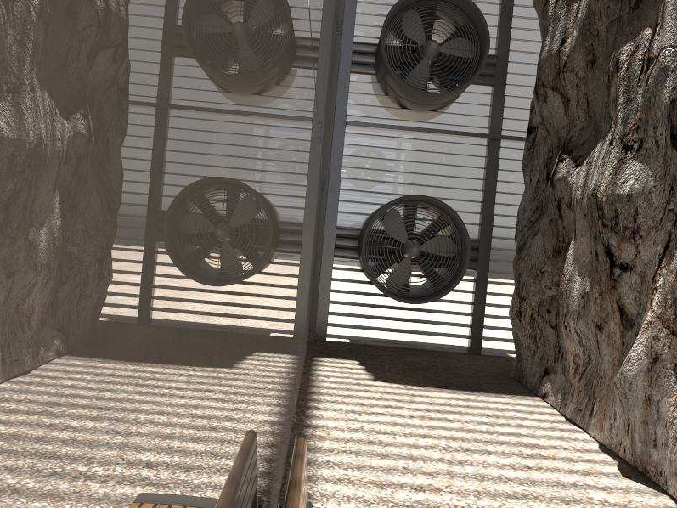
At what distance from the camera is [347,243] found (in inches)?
487

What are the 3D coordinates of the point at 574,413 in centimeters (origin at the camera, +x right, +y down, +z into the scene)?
(246, 166, 785)

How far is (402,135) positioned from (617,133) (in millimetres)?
5624

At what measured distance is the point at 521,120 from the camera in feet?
40.3

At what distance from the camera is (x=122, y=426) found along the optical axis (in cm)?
60

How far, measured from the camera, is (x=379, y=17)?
12429 mm

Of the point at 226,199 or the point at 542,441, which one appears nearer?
the point at 226,199

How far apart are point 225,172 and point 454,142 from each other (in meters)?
11.6

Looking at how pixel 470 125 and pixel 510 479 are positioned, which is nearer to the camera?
pixel 510 479

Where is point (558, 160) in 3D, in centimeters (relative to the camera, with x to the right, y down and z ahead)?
(262, -111, 895)

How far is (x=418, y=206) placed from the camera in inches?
447

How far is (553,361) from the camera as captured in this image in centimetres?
907

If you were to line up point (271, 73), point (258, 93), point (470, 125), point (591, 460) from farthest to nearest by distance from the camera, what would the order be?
point (470, 125)
point (591, 460)
point (271, 73)
point (258, 93)

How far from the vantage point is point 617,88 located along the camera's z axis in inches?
288

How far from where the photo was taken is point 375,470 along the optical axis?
5585mm

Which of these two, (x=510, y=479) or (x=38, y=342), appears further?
(x=510, y=479)

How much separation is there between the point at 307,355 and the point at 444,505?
5867mm

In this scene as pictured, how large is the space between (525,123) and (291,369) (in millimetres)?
9011

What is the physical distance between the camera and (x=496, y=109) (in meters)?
12.3

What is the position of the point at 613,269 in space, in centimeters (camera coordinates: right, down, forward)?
(252, 14, 690)

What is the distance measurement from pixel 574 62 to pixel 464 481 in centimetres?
527

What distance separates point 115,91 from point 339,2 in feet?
37.6

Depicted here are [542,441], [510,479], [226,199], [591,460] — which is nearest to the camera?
[226,199]
